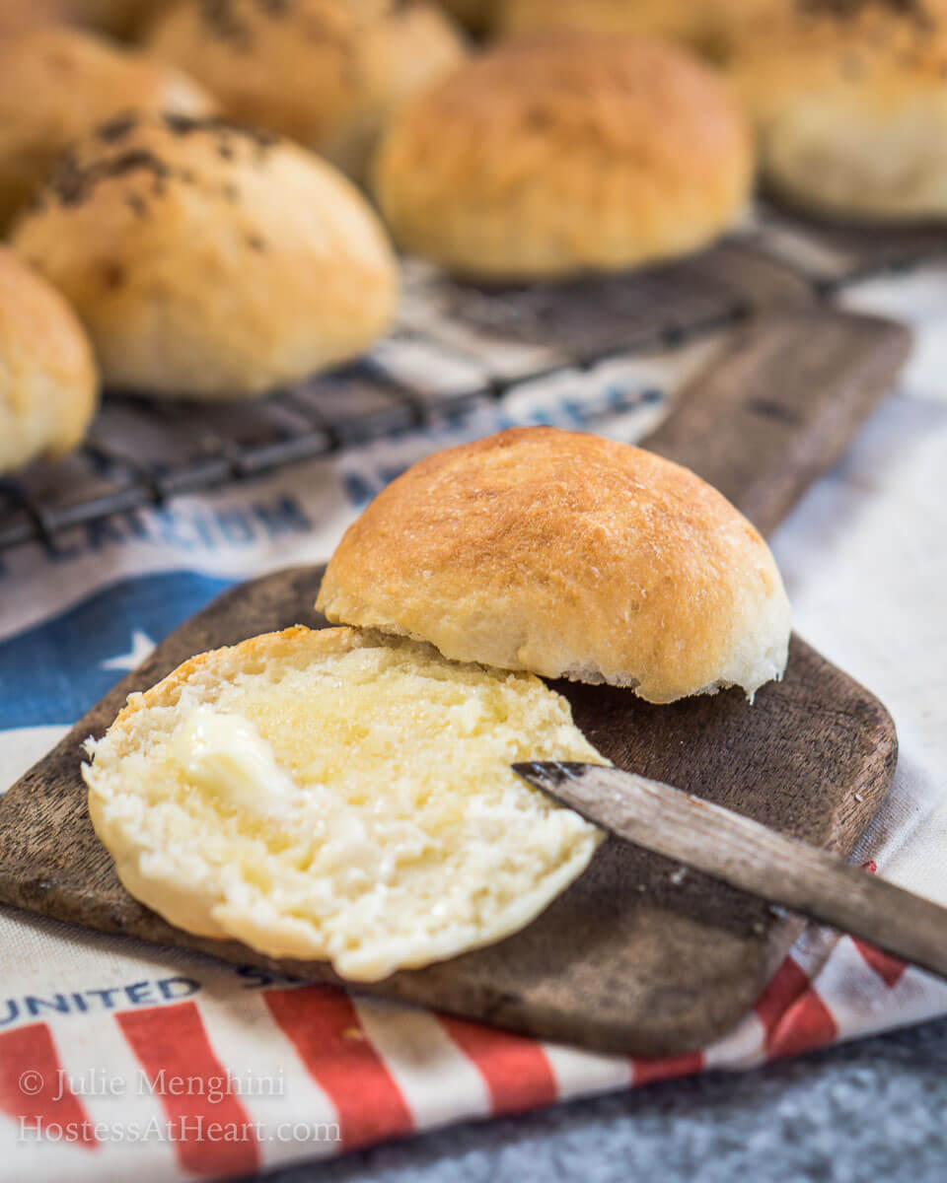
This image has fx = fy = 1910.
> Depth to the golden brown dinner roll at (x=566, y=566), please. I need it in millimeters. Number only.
295
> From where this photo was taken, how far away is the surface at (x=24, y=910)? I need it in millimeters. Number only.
284
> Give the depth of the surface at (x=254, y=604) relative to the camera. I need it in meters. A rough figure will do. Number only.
0.34
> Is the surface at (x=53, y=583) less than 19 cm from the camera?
no
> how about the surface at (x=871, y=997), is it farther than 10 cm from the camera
yes
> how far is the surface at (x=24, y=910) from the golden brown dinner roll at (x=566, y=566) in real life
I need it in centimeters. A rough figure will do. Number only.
10
